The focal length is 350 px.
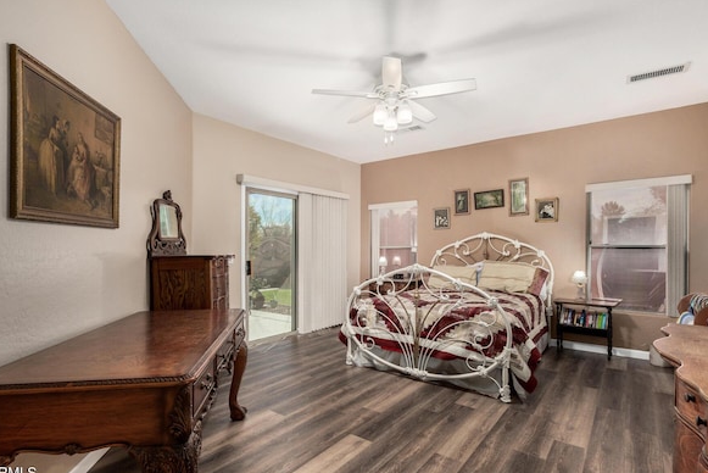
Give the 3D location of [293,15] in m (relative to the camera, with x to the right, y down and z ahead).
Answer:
(-0.41, -1.46, 2.27)

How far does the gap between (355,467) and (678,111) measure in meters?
4.89

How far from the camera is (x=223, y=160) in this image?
13.7 ft

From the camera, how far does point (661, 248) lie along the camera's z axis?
13.4 feet

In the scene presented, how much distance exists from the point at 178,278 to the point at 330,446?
173 centimetres

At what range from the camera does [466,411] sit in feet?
8.97

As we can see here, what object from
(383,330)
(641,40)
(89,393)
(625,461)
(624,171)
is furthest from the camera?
(624,171)

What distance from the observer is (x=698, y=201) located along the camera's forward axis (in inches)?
152

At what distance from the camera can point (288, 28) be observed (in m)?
2.41

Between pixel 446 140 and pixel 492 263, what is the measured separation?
74.3 inches

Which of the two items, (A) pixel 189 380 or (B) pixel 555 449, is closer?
(A) pixel 189 380

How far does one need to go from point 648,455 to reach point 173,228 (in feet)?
12.7

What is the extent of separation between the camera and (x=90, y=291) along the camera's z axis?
1948 millimetres

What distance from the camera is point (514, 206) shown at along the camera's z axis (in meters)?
4.94

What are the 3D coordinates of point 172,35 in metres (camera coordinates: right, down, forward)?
(-1.33, -1.46, 2.47)

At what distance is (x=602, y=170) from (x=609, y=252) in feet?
3.33

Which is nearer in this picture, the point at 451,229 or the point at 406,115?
the point at 406,115

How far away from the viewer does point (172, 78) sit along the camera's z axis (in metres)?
3.09

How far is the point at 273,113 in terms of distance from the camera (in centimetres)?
395

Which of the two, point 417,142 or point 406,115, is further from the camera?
point 417,142

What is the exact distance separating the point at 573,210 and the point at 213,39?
4.47 m

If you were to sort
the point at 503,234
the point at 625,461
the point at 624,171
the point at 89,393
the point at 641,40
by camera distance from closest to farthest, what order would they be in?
the point at 89,393, the point at 625,461, the point at 641,40, the point at 624,171, the point at 503,234

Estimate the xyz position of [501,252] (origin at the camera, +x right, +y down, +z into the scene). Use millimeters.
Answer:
(2079, 233, 5003)
